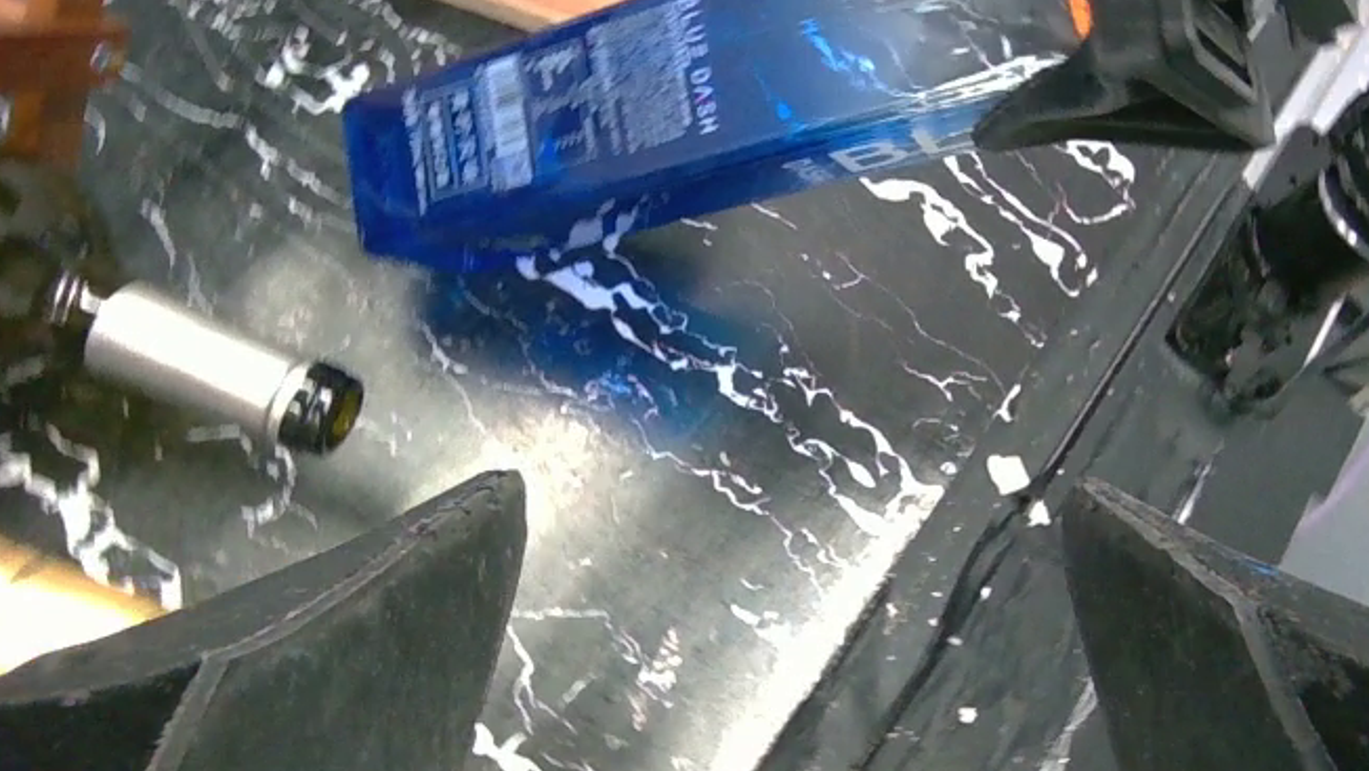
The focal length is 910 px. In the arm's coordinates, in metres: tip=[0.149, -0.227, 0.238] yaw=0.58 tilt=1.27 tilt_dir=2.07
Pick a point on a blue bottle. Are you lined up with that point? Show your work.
Blue bottle: pixel (805, 70)
Going straight down, the gripper lands at: (642, 638)
Error right in the picture ≈ 0.017 m
Error up in the picture ≈ 0.138 m
Picture right, in the arm's axes = (cos(yaw), sin(yaw)) = (cos(0.58), sin(0.58)) = (0.836, 0.548)
Picture up, in the arm's axes = (-sin(yaw), cos(yaw)) = (-0.548, 0.836)
Move = error right * picture right + error up * picture up = 0.017 * (0.836, 0.548) + 0.138 * (-0.548, 0.836) = (-0.061, 0.125) m
Target = tip + move = (0.149, -0.227) + (-0.061, 0.125) = (0.088, -0.102) m
Length of the move = sqrt((-0.061)^2 + 0.125^2) = 0.139 m
Lined up (within 0.02 m)? 0.139 >= 0.02, so no
